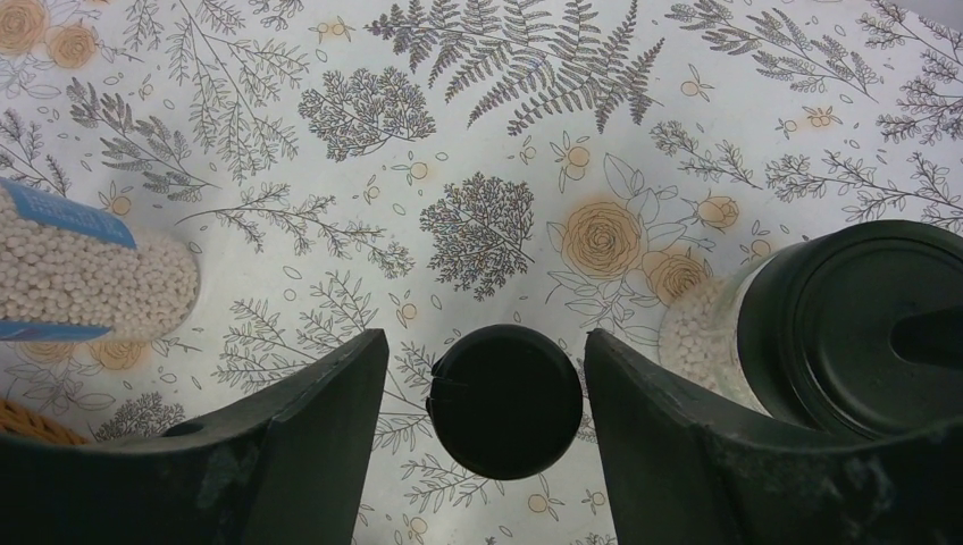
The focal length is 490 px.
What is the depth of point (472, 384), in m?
0.131
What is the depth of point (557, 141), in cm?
24.9
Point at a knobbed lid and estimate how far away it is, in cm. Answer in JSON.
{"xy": [873, 275], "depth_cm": 12.0}
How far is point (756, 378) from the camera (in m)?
0.137
